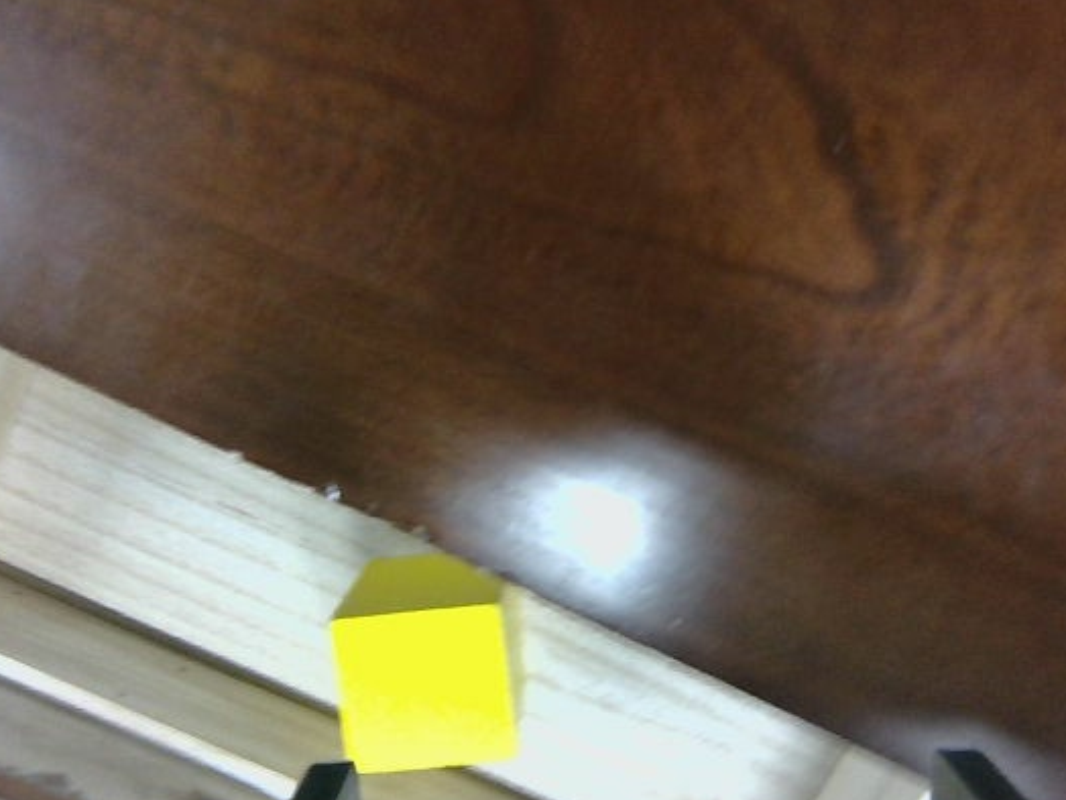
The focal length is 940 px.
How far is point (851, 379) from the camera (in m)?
0.217
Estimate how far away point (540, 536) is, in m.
0.224
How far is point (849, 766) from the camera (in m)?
0.325
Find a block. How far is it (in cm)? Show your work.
Pixel: (426, 638)
Edge pixels: (415, 556), (436, 767)
Size in pixels = sqrt((436 - 415)^2 + (767 - 556)^2) = 212 px
Real size ≈ 6.7 cm
Distance = focal length * real size / size in pixels = 940 * 6.7 / 212 = 29.7 cm
